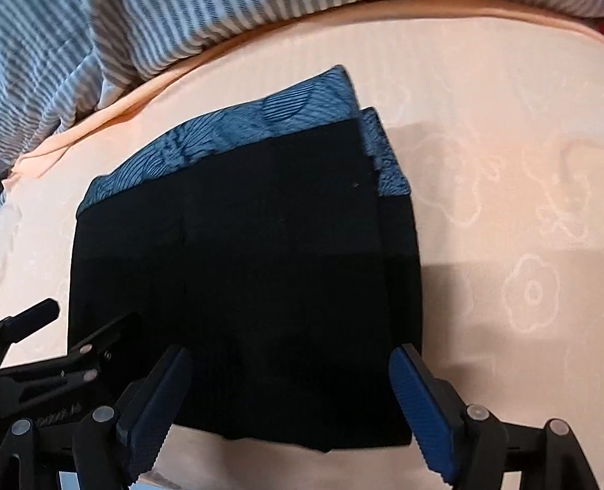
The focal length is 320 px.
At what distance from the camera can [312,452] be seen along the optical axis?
0.184 metres

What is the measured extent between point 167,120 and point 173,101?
0.078ft

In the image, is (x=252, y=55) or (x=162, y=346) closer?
(x=162, y=346)

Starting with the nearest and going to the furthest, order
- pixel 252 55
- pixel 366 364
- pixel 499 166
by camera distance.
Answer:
1. pixel 366 364
2. pixel 499 166
3. pixel 252 55

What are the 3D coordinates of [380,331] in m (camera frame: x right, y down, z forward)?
(0.033, 0.036, 0.126)

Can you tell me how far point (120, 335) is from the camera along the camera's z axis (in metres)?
0.137

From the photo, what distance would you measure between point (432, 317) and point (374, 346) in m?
0.065

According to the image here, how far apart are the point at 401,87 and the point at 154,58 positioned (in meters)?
0.248

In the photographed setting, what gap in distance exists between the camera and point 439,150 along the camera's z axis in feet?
0.615

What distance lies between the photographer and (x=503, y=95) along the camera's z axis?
17.9 centimetres

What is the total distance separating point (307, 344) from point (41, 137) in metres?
0.499

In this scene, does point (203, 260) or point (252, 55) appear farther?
point (252, 55)

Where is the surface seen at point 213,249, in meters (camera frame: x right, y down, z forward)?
(-0.044, 0.002, 0.153)

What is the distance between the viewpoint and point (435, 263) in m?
0.176

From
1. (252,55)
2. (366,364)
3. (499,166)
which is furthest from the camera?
(252,55)

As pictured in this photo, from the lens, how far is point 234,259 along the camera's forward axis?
0.148 metres

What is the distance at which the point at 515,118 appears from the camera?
0.569ft

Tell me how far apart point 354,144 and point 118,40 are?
291 mm

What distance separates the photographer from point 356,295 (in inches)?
5.16

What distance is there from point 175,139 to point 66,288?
25.0 cm

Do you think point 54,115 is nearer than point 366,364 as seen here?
No

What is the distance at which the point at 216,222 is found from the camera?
154 mm

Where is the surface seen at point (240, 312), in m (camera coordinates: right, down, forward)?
(-0.029, 0.031, 0.144)
